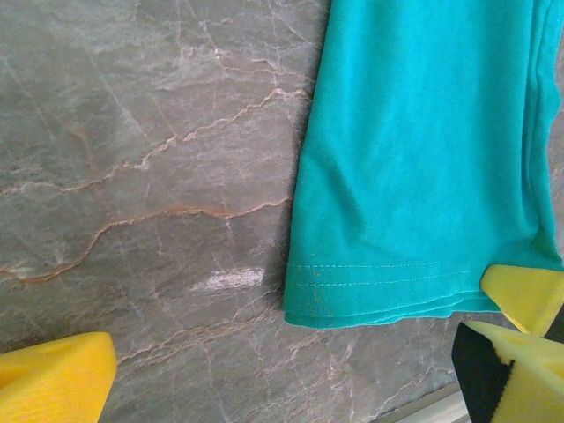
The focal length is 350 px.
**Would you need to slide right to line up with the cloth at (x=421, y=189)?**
yes

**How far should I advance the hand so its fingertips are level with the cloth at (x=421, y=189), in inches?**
About 3.1 inches along the axis.

